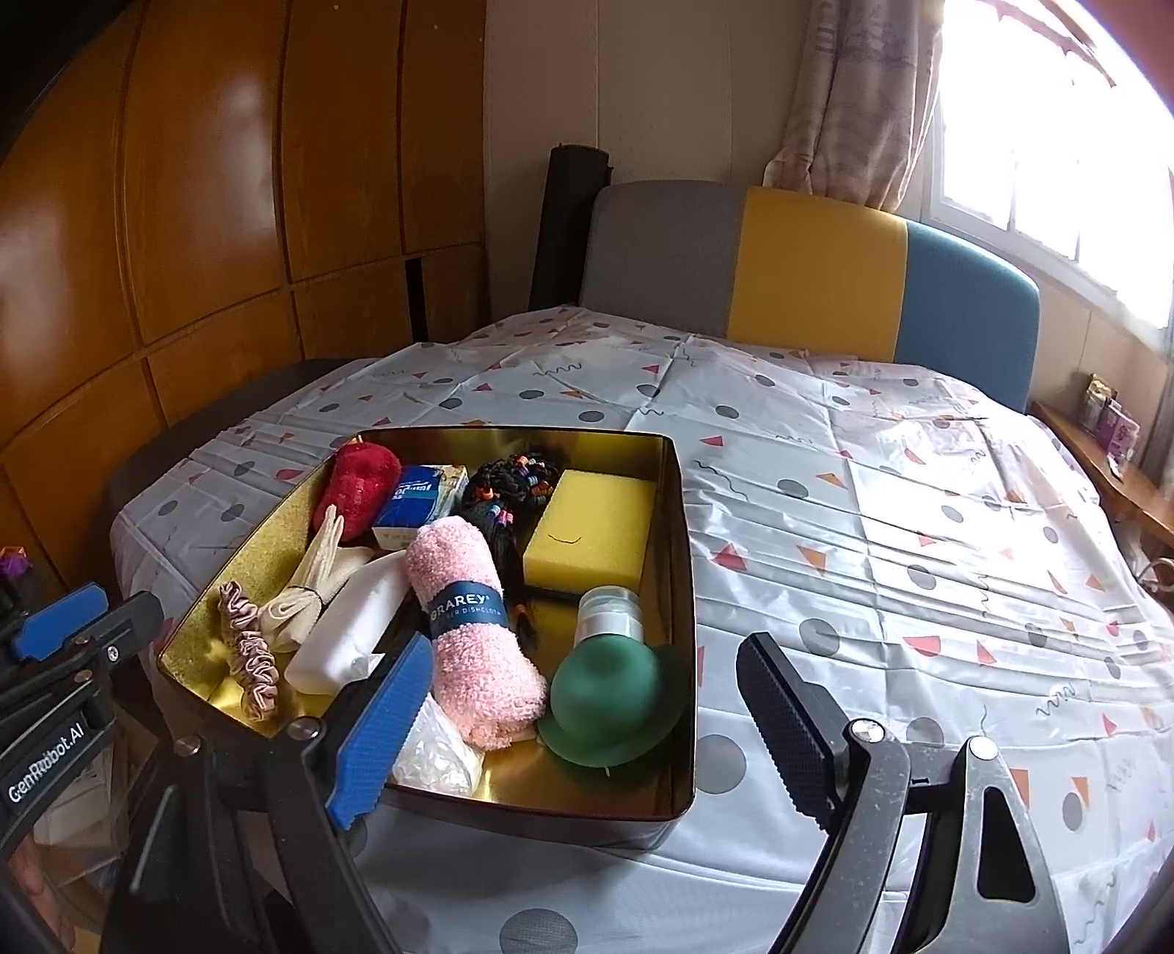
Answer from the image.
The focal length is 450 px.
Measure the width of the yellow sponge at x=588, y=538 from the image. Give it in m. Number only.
0.067
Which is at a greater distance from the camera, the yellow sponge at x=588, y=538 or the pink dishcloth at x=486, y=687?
yellow sponge
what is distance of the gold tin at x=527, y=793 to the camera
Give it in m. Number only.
0.178
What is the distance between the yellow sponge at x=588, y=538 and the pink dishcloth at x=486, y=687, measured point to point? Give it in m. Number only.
0.115
